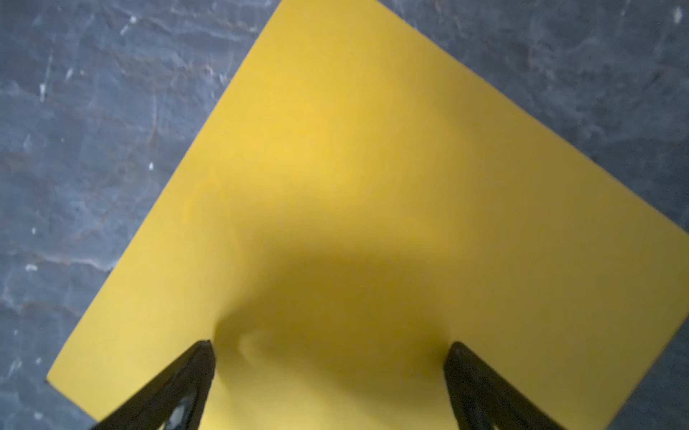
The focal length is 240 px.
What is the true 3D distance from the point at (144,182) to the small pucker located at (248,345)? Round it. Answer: Best guess: 0.08 m.
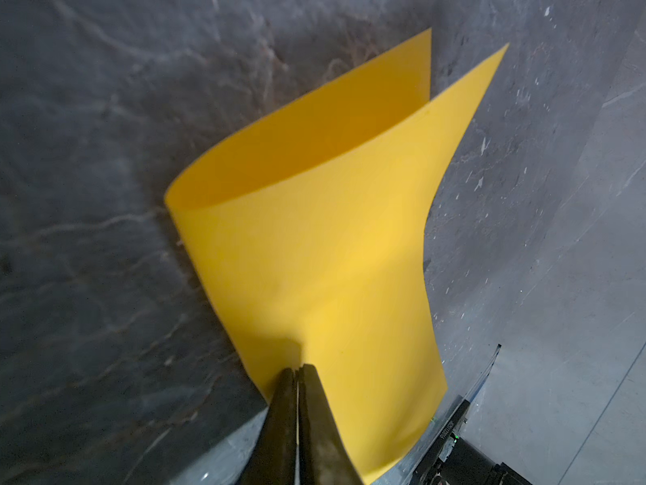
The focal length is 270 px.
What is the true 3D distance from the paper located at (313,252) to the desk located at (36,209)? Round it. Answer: Best guess: 0.06 m.
